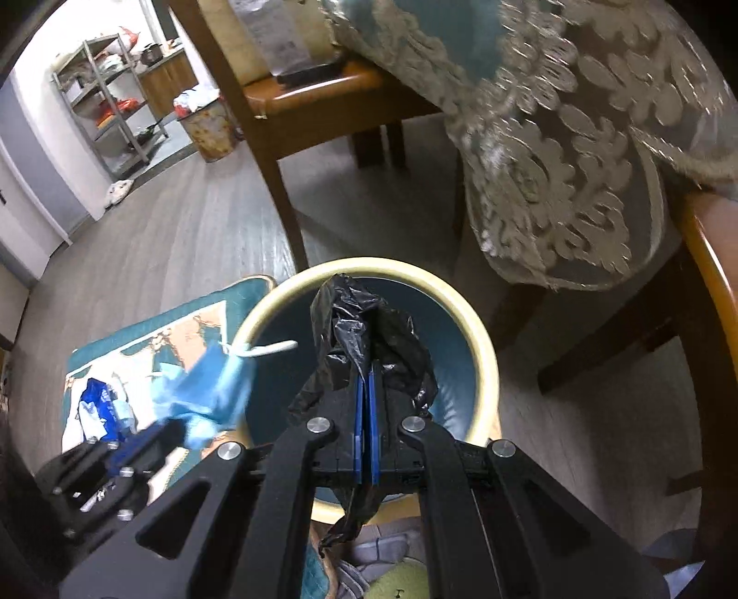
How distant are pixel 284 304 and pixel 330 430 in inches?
9.42

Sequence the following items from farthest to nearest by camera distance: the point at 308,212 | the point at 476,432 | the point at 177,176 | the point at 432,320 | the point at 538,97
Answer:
the point at 177,176
the point at 308,212
the point at 432,320
the point at 476,432
the point at 538,97

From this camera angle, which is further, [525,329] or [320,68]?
[525,329]

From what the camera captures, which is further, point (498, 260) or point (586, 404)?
point (586, 404)

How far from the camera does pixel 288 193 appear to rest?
828 mm

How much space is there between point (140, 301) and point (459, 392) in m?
0.947

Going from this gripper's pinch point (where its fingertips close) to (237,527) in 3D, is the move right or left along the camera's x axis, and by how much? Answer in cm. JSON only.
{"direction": "left", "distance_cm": 3.2}

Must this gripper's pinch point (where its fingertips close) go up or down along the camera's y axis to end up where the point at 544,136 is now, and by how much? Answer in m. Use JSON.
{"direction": "up", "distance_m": 0.130}

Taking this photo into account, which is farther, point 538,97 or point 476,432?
point 476,432

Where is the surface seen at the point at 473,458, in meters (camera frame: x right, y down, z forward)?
(0.031, 0.045, 0.069)

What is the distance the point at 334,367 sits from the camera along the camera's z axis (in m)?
0.122

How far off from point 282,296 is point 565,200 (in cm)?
27.4

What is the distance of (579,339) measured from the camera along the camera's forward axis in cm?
46.4

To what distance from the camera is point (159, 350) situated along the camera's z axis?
0.322 metres

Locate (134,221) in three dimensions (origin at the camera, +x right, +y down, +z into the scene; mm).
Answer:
(-1136, -396, 1009)

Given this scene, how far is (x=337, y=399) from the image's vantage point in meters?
0.094

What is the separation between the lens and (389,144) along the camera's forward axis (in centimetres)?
75.3

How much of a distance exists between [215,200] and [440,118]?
37.65 inches

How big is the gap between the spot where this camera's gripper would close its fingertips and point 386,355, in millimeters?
14

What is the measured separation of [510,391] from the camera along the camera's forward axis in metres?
0.445

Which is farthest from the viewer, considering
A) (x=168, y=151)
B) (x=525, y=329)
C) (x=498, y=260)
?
(x=168, y=151)

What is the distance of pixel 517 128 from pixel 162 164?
6.637ft

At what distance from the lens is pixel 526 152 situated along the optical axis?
0.445 ft

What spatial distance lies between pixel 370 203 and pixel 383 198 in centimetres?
4.3

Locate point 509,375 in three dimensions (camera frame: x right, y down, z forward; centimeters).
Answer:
(26.3, 13.5, 46.0)

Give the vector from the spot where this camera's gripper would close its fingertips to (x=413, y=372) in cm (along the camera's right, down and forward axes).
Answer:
(2.2, -0.2, 0.4)

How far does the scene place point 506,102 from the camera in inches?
4.86
